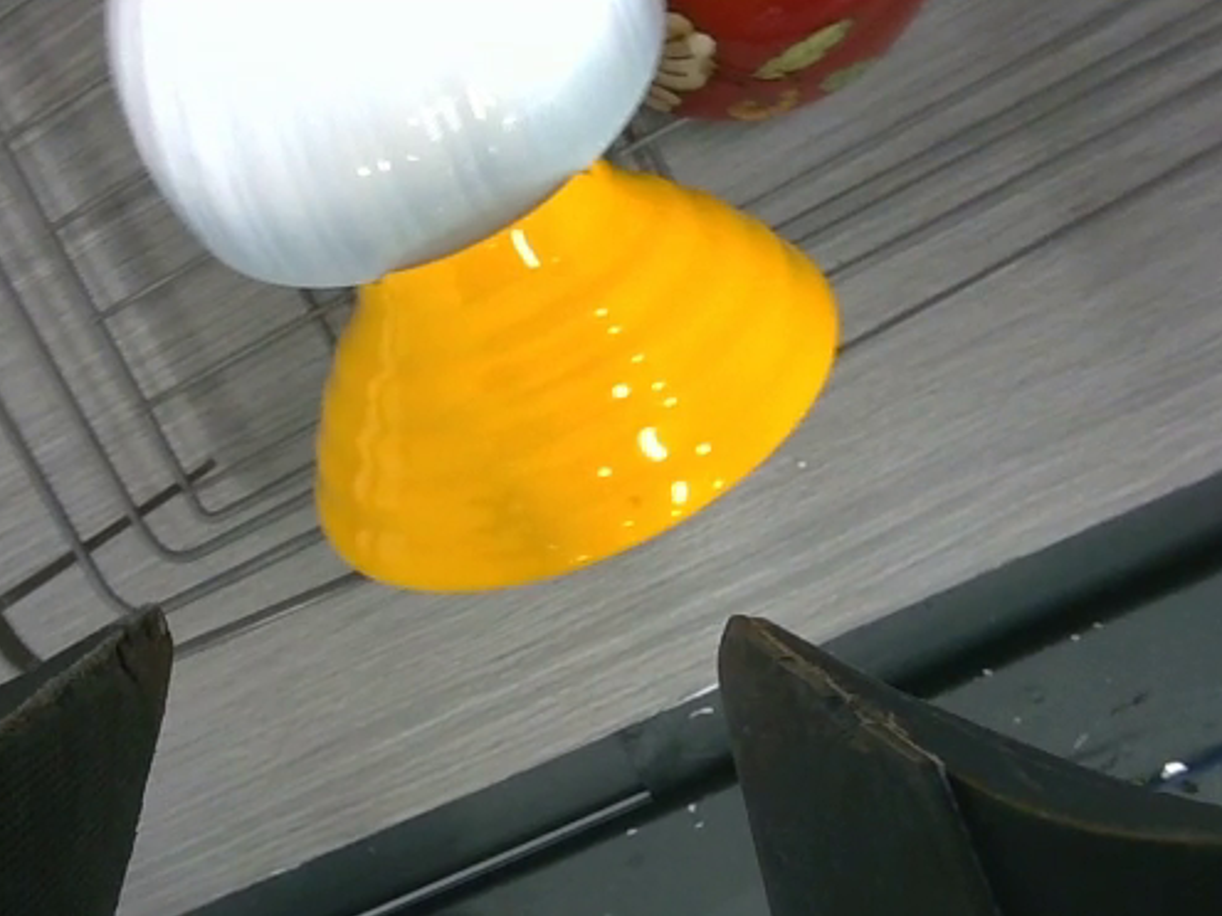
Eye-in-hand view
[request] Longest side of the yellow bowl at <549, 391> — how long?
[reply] 11.4 cm
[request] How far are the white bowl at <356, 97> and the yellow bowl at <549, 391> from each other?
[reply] 6.1 cm
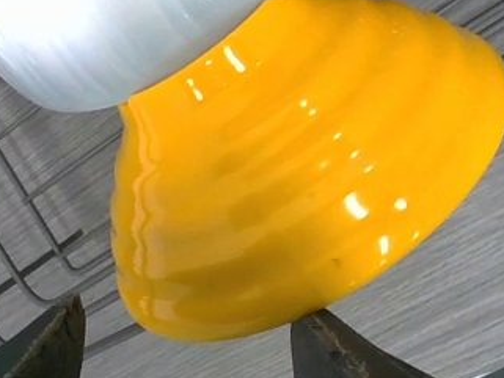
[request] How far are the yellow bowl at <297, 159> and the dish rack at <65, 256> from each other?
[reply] 19.2 cm
